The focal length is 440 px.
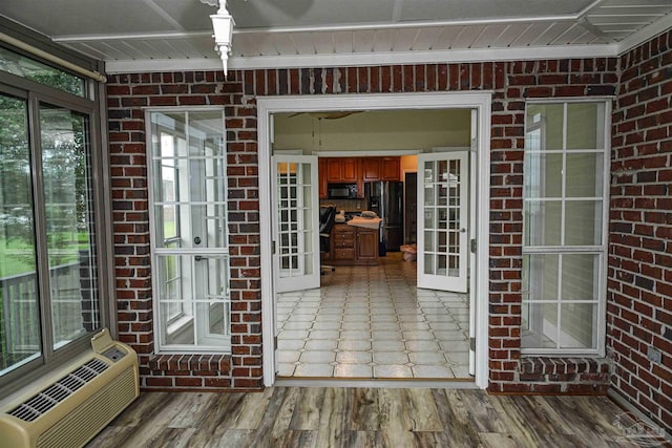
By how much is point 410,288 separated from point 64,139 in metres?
4.71

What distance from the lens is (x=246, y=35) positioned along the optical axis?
8.18ft

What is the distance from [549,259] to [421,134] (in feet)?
12.1

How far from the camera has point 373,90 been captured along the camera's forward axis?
290 centimetres

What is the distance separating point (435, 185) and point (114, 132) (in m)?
4.08

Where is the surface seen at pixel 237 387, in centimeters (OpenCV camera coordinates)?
(-68, 113, 307)

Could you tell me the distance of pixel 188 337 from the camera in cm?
321

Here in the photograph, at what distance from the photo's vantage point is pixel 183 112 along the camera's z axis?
3070mm

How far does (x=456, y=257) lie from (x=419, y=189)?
103 cm

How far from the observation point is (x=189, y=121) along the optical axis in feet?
10.1

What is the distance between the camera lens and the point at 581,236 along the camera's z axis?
299 cm

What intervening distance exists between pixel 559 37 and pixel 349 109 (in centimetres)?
132

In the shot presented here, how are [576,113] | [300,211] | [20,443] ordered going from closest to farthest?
[20,443], [576,113], [300,211]

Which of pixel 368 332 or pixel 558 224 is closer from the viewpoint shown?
pixel 558 224

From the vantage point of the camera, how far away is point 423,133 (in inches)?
251

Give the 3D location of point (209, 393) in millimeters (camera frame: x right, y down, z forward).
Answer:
(-868, 1167, 3051)

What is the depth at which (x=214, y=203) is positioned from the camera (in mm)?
3109

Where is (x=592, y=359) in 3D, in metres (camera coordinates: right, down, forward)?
(1.71, 0.90, 2.96)

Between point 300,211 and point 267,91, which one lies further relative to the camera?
point 300,211

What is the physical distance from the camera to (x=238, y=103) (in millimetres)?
2957

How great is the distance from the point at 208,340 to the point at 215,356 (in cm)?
16

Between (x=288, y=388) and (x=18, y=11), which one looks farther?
(x=288, y=388)

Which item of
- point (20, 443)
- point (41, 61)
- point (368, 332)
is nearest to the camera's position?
point (20, 443)
